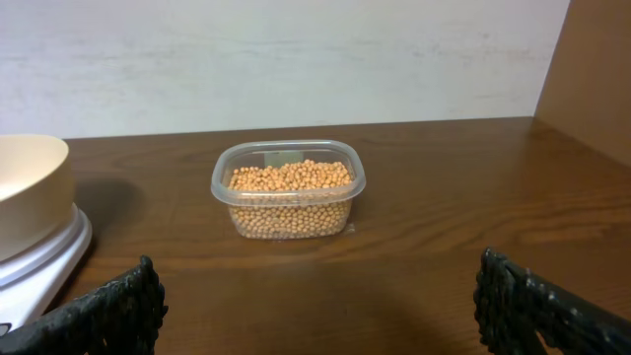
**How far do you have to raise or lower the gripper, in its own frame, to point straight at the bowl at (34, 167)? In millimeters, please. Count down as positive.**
62

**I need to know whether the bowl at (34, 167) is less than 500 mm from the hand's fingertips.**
yep

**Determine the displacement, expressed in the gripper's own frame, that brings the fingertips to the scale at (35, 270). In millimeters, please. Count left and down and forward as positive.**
(247, 123, 148)

